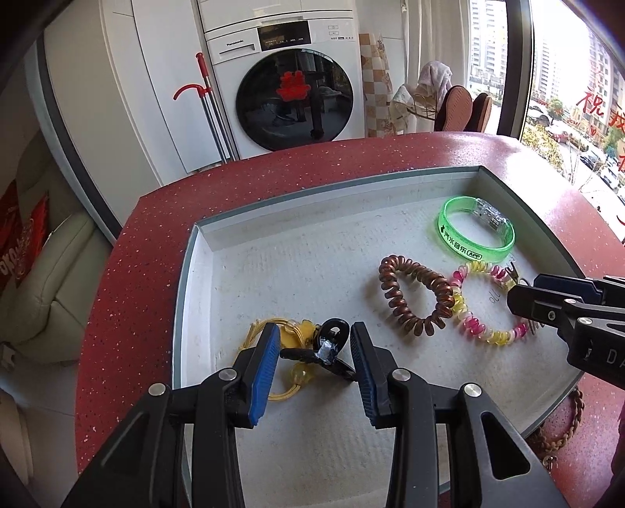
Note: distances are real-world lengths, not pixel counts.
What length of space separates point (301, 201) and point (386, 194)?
0.077 meters

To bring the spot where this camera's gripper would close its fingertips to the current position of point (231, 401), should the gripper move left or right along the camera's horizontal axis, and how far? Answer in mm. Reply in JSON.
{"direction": "left", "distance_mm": 27}

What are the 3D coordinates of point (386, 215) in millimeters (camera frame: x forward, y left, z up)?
(205, -63, 46)

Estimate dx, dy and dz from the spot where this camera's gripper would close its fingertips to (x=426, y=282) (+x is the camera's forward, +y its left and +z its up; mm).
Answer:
(12, -72, 25)

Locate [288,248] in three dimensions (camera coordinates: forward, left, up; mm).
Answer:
(195, 22, 15)

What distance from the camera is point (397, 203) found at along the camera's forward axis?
21.1 centimetres

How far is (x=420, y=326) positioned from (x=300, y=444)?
0.313 feet

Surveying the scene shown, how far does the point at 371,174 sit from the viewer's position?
25.9 cm

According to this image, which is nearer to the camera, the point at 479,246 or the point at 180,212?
the point at 479,246

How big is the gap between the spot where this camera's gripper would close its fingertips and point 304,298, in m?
0.036

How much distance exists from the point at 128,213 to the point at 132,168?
19.4 cm

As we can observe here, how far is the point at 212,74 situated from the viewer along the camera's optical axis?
25.74 inches

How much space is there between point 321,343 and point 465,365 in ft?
0.298

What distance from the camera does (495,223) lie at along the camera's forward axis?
0.572 ft

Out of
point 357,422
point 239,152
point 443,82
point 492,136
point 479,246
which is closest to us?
point 357,422

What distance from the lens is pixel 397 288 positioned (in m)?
0.141

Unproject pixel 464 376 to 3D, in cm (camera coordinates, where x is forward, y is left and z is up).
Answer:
(11.3, -8.9, -6.5)

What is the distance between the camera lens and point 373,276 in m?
0.167

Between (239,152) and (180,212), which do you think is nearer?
(180,212)

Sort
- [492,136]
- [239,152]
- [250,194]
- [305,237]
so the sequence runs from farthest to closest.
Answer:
1. [239,152]
2. [492,136]
3. [250,194]
4. [305,237]

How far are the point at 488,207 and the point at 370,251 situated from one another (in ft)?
0.421

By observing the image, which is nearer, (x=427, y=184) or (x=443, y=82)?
(x=427, y=184)

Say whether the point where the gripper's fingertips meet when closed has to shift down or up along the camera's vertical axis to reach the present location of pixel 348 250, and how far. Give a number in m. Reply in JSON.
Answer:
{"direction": "up", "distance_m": 0.048}

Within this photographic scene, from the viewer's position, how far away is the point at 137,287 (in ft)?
0.653

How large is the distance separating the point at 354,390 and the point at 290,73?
1036mm

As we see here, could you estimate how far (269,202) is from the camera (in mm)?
189

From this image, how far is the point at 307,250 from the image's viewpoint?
0.191m
